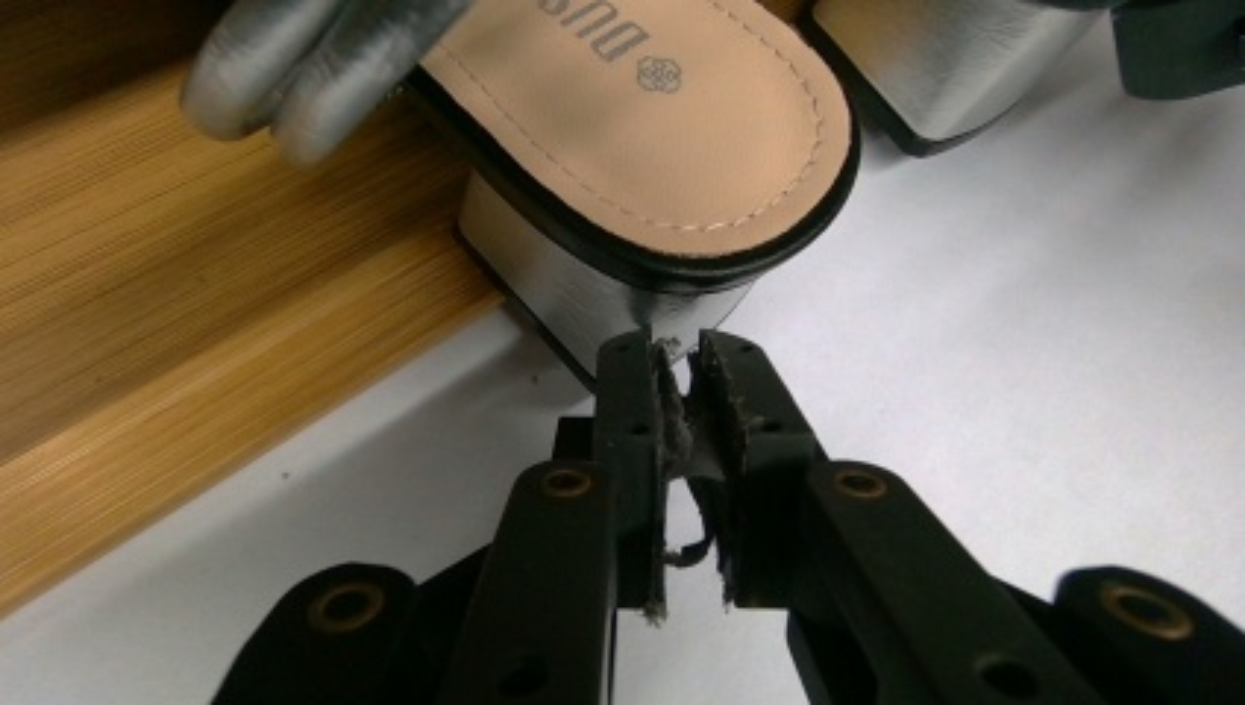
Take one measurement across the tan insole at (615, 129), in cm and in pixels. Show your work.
Real size ≈ 5.3 cm
Edges: (488, 129), (850, 129)
Size in pixels = 850 − 488 = 362 px
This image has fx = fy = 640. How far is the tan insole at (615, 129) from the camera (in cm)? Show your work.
Depth = focal length × real size ÷ size in pixels = 640 × 5.3 ÷ 362 = 9.4 cm
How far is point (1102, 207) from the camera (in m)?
0.18
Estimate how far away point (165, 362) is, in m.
0.12
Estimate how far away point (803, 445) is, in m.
0.07
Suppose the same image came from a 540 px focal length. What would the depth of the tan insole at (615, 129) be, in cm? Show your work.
Depth = focal length × real size ÷ size in pixels = 540 × 5.3 ÷ 362 = 7.9 cm
